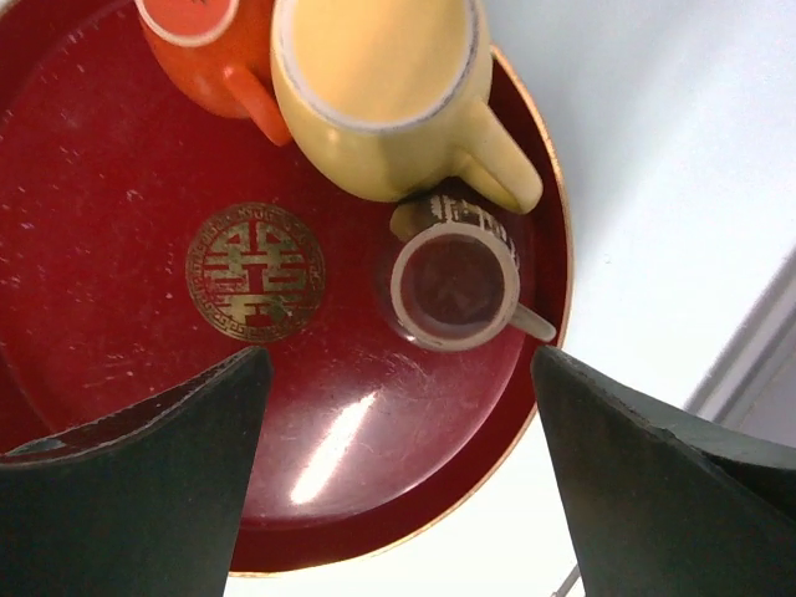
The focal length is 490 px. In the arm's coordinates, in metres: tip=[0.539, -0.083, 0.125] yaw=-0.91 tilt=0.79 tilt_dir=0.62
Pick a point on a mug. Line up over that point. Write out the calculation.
Mug: at (382, 81)
Going straight down, the gripper lands at: (395, 315)
Error right in the image ~ -0.004 m
Error up in the image ~ 0.079 m
Image right, in the arm's axes = (cos(yaw), sin(yaw)) = (cos(-0.91), sin(-0.91)) = (0.614, -0.790)
Image up, in the arm's axes = (-sin(yaw), cos(yaw)) = (0.790, 0.614)
Move = error right * image right + error up * image up = -0.004 * (0.614, -0.790) + 0.079 * (0.790, 0.614) = (0.060, 0.052) m
Target = tip + move = (0.539, -0.083) + (0.060, 0.052) = (0.599, -0.031) m
Length of the move = sqrt(0.060**2 + 0.052**2) = 0.079 m
Lined up before the move (within 0.02 m)? 0.079 >= 0.02, so no
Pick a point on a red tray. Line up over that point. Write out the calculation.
Red tray: at (137, 193)
Going straight down, the gripper lands at: (395, 315)
Error right in the image ~ -0.126 m
Error up in the image ~ 0.063 m
Image right, in the arm's axes = (cos(yaw), sin(yaw)) = (cos(-0.91), sin(-0.91)) = (0.614, -0.790)
Image up, in the arm's axes = (-sin(yaw), cos(yaw)) = (0.790, 0.614)
Move = error right * image right + error up * image up = -0.126 * (0.614, -0.790) + 0.063 * (0.790, 0.614) = (-0.028, 0.138) m
Target = tip + move = (0.539, -0.083) + (-0.028, 0.138) = (0.511, 0.055) m
Length of the move = sqrt((-0.028)**2 + 0.138**2) = 0.141 m
Lined up before the move (within 0.02 m)? 0.141 >= 0.02, so no
